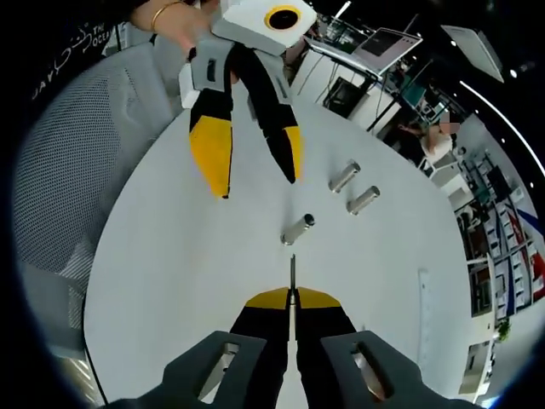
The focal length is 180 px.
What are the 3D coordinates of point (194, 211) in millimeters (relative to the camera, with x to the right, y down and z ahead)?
(-110, 4, 203)

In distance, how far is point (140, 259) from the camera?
15.0 centimetres

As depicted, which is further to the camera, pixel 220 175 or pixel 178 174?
pixel 178 174

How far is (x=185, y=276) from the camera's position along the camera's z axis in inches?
6.48

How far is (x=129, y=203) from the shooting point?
169 millimetres

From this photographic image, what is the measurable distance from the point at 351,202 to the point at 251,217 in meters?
0.174

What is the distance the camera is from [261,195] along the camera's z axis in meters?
0.250

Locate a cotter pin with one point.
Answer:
[293,271]

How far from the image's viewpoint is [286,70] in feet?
8.540

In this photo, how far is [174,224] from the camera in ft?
0.608

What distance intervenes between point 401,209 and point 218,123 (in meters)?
0.445

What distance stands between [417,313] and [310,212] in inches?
12.84

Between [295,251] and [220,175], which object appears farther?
[295,251]

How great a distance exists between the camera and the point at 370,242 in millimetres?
287

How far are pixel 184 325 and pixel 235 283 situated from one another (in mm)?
78

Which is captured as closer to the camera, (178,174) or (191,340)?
(191,340)

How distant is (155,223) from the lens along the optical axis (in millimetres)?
175

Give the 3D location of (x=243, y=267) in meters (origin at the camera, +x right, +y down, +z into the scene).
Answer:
(-0.045, 0.068, 0.195)
